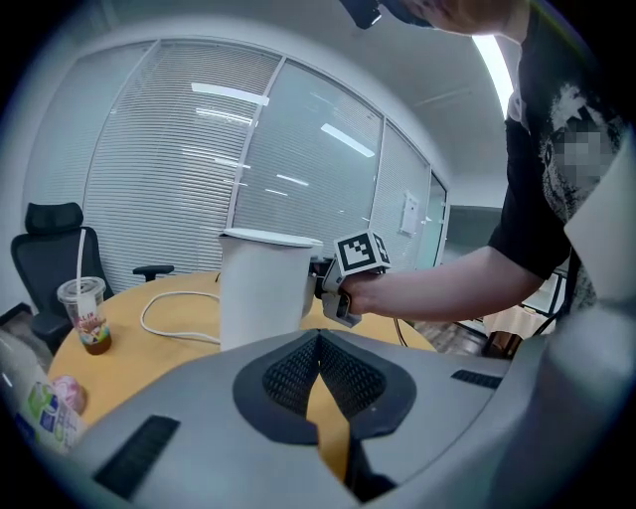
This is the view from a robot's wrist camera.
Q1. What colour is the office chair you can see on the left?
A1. The office chair is black.

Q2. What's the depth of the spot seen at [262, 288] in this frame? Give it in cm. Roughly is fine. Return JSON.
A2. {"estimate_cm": 17}

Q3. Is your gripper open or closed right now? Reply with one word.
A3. Closed

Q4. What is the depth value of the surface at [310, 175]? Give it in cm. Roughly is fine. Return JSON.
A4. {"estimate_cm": 97}

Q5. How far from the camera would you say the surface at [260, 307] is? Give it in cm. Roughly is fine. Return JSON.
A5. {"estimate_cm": 18}

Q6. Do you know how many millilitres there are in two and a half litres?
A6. 2,500 millilitres

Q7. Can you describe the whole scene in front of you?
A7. I'm at a round table in an office-like room with glass partitions and blinds. A person in a dark short-sleeved shirt is reaching in from the right beside a tall white container, near a cube printed with black-and-white markers. A plastic cup with a straw stands on the left side of the table, with an office chair behind it.

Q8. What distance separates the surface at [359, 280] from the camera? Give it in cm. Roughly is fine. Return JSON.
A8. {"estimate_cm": 24}

